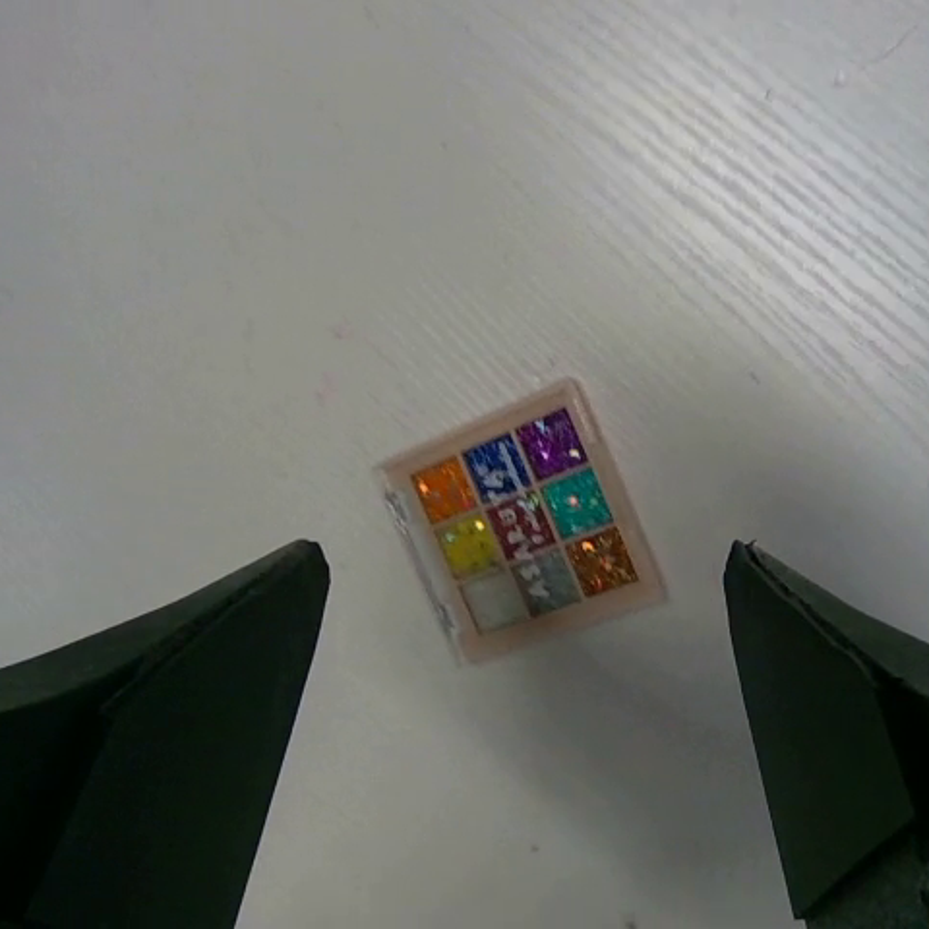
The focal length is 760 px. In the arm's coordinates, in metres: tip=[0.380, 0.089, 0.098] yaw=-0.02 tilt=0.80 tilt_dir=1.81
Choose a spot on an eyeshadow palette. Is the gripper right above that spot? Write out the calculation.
Eyeshadow palette: at (509, 508)
Where the gripper would land: (603, 501)
Gap right in the picture ≈ -0.029 m
Gap up in the picture ≈ -0.003 m
Picture right, in the arm's axes = (cos(yaw), sin(yaw)) = (cos(-0.02), sin(-0.02)) = (1.000, -0.020)
Picture up, in the arm's axes = (-sin(yaw), cos(yaw)) = (0.020, 1.000)
Move = gap right × picture right + gap up × picture up = -0.029 × (1.000, -0.020) + (-0.003) × (0.020, 1.000) = (-0.029, -0.002) m
Target = tip + move = (0.380, 0.089) + (-0.029, -0.002) = (0.351, 0.087) m
Length of the move = √((-0.029)² + (-0.002)²) = 0.029 m
Lined up (within 0.02 m)? 0.029 ≥ 0.02, so no
